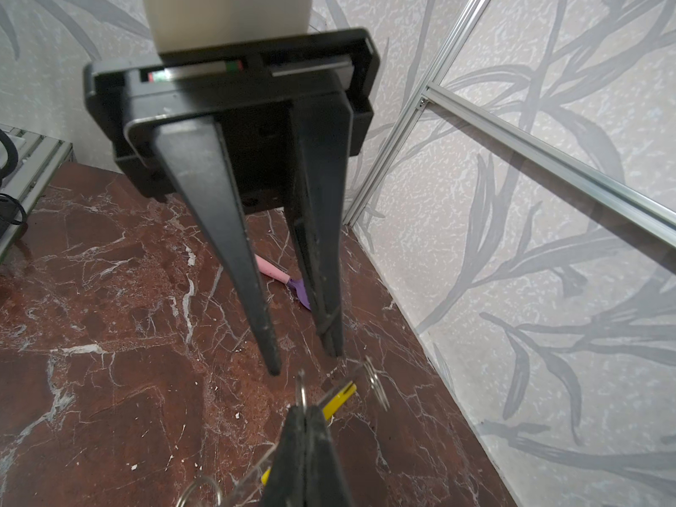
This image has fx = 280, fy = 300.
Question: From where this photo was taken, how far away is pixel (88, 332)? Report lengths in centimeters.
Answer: 31.5 cm.

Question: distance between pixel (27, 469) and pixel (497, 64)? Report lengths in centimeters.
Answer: 90.9 cm.

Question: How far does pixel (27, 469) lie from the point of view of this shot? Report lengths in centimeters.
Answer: 21.6 cm.

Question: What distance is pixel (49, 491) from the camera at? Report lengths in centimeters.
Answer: 21.5 cm.

